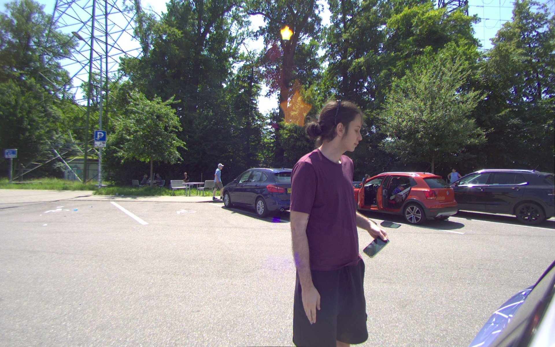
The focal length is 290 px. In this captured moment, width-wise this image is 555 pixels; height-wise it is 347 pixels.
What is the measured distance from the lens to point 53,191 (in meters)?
18.2

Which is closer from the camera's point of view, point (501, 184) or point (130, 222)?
point (130, 222)

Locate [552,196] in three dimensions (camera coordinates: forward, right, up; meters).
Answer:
(8.08, 7.86, -0.72)

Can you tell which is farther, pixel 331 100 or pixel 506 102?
pixel 506 102

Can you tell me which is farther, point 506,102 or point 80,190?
point 506,102

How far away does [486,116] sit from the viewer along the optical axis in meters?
19.8

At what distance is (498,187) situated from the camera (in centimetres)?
904

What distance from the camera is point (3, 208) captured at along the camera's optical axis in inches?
430

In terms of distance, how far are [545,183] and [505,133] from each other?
1409cm

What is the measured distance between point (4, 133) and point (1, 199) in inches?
709

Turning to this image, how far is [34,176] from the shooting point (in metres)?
43.1

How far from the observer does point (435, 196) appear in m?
8.14

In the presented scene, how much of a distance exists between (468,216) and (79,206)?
14420 mm

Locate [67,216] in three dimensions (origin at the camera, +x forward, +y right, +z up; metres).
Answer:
(9.11, -6.56, -1.41)

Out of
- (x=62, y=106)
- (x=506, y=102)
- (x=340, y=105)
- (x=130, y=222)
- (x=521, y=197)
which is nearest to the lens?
(x=340, y=105)

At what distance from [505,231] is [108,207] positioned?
13.1 m

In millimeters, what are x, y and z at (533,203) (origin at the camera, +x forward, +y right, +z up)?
(8439, 7647, -931)

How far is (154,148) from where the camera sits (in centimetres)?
1789

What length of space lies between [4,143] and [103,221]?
26907 mm

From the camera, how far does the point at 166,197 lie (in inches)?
584

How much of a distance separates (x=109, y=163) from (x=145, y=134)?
15.1 metres

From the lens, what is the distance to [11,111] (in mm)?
25912

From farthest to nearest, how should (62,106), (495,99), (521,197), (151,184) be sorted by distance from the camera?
(62,106) → (495,99) → (151,184) → (521,197)
